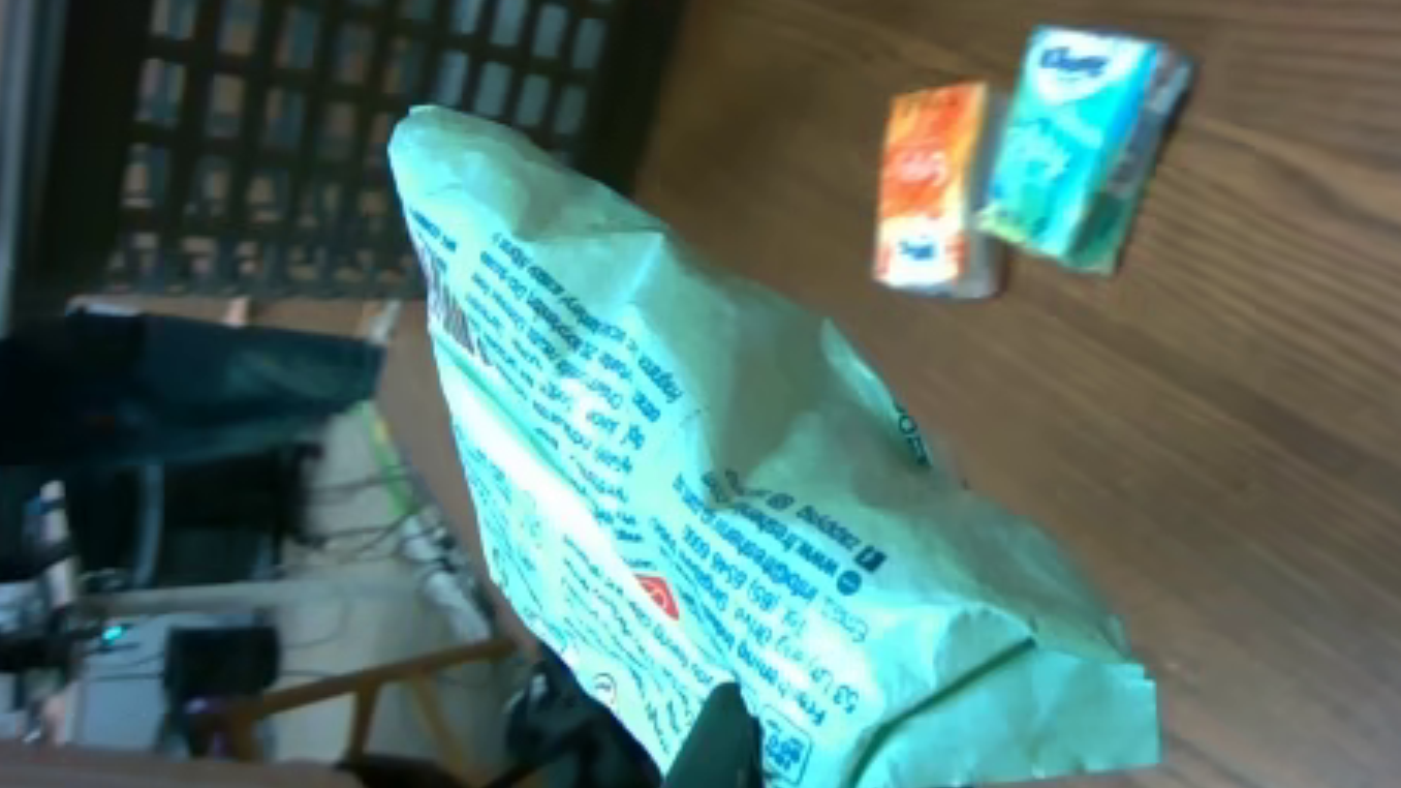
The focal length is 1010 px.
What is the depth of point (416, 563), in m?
2.83
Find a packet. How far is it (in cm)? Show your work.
Pixel: (1101, 82)
Endpoints: (1035, 249), (1119, 36)
Apparent size = √((1119 - 1035)² + (249 - 36)²) = 229 px
Actual size ≈ 7.2 cm
Distance from the camera = focal length × actual size / apparent size = 1010 × 7.2 / 229 = 31.8 cm
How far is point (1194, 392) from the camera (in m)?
0.32
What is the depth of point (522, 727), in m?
0.56
